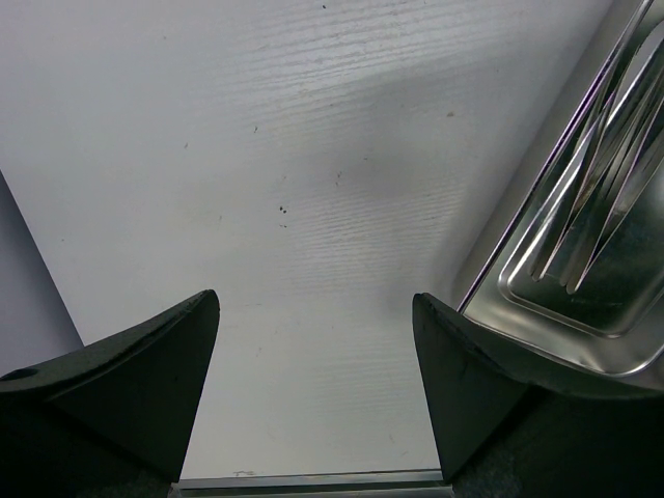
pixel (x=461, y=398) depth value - 9.5 centimetres
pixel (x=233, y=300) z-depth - 28.3 centimetres
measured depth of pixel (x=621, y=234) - 23.9 centimetres
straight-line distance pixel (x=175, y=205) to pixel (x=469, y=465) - 22.9 centimetres
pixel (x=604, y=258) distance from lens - 24.5 centimetres
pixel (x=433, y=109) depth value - 22.5 centimetres
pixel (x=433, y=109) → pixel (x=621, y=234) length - 13.5 centimetres
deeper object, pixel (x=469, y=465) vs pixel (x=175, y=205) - Pixel (x=175, y=205)
